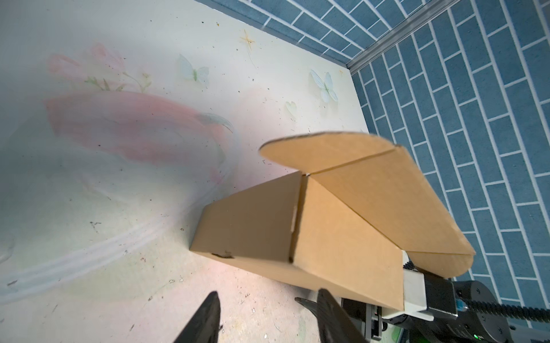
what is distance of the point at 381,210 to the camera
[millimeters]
121
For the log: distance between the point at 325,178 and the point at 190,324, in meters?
0.085
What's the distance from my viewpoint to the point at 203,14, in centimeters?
28.9
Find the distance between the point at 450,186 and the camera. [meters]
0.580
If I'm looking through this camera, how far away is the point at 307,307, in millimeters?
268
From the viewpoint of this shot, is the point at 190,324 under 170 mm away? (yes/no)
yes
